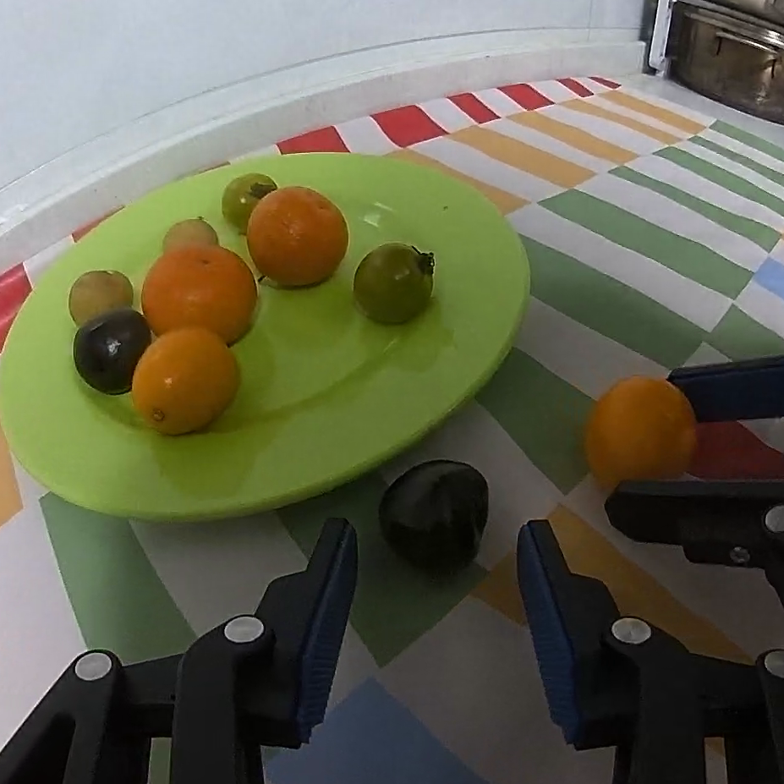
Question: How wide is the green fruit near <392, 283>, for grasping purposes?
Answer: Roughly 2.7 centimeters.

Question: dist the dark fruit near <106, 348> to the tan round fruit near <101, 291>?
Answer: Roughly 3.7 centimeters.

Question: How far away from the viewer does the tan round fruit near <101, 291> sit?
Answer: Roughly 16.9 centimeters.

